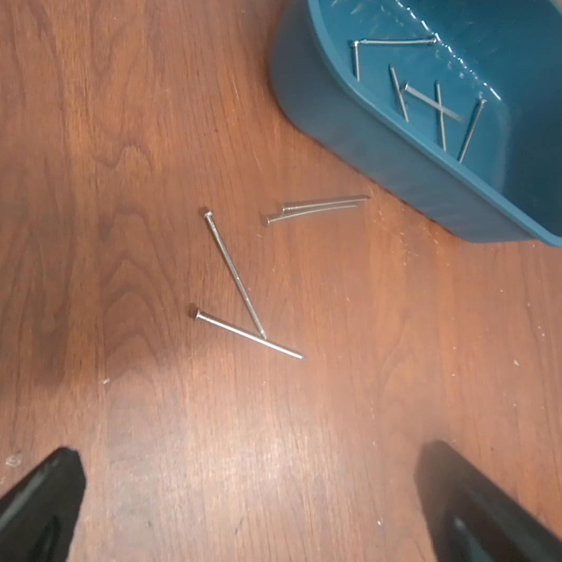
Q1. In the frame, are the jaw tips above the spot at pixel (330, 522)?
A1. Yes

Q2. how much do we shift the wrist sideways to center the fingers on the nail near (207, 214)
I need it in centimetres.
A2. Left 2.7cm

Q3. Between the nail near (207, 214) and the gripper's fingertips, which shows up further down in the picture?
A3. The gripper's fingertips

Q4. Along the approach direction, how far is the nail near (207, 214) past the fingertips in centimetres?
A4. 12.1cm

